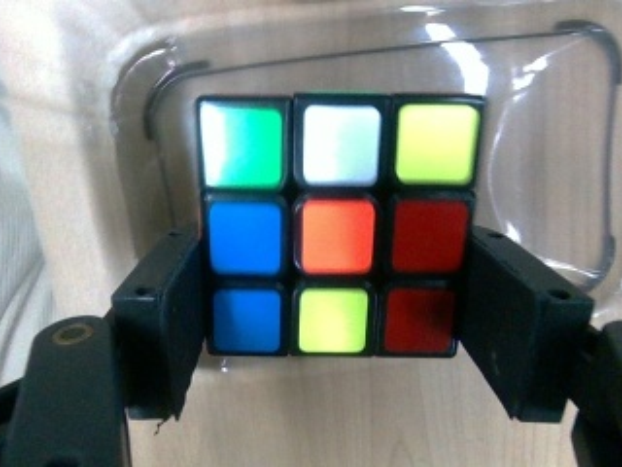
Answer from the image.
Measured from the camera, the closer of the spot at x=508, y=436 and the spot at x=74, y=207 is the spot at x=74, y=207.
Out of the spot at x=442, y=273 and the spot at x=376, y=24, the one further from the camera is the spot at x=376, y=24.
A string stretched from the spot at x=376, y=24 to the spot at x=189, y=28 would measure 2.5 inches.
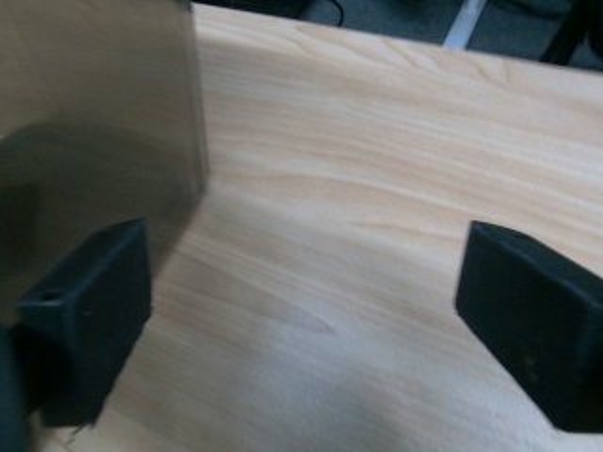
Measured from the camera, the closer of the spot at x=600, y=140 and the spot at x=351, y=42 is the spot at x=600, y=140.
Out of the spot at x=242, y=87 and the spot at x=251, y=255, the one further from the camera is the spot at x=242, y=87.
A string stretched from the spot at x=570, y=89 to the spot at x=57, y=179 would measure 10.2 inches.
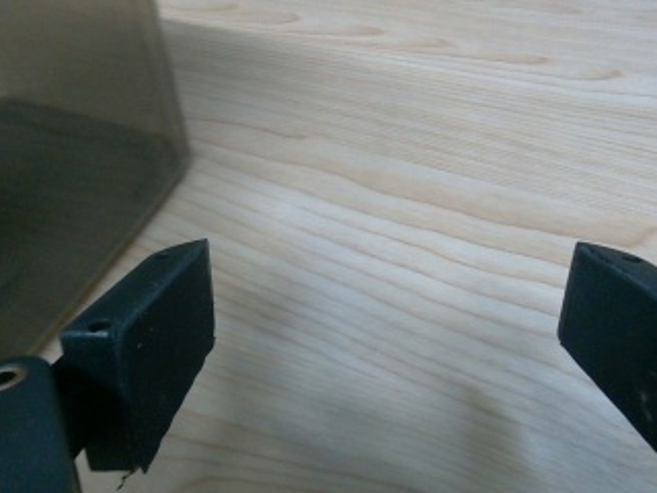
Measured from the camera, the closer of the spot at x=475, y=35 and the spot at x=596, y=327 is the spot at x=596, y=327.
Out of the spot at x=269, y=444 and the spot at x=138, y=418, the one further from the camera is the spot at x=269, y=444.
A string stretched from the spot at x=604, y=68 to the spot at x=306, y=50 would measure 5.7 inches.
